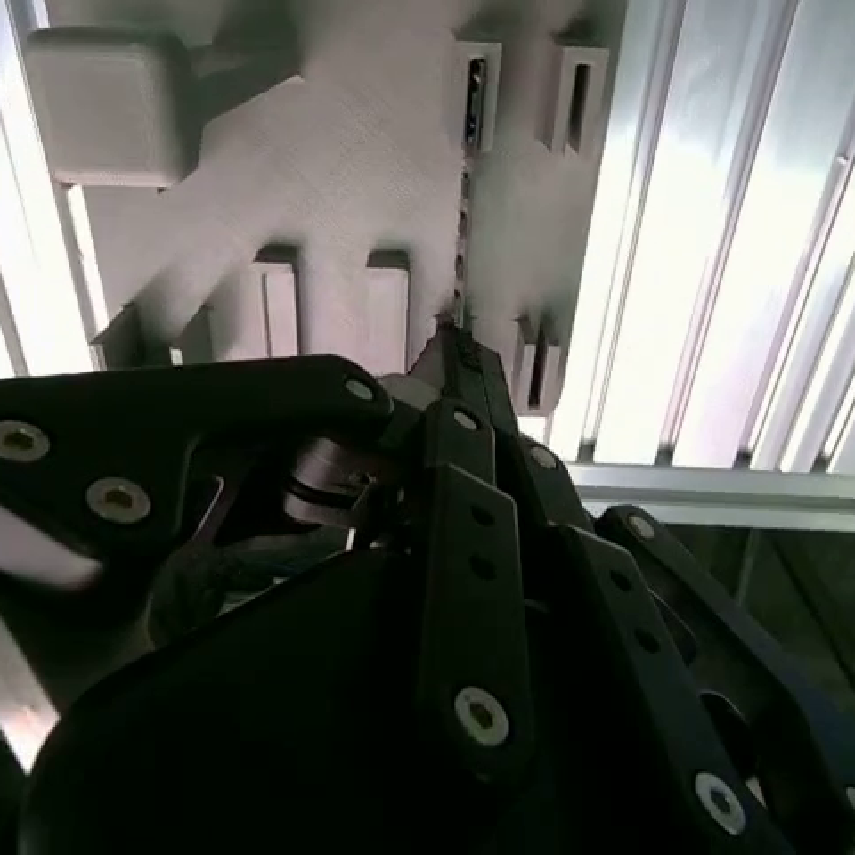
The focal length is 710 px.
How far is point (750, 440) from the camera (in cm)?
34.8
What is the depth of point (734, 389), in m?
0.331
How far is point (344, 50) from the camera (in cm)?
25.6
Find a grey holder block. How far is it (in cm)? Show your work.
Location: (576, 102)
Endpoints: (571, 148), (580, 47)
Span in pixels = √((580 - 571)² + (148 - 47)²) = 101 px
Real span ≈ 3.3 cm
Depth = focal length · real span / span in pixels = 710 · 3.3 / 101 = 23.2 cm
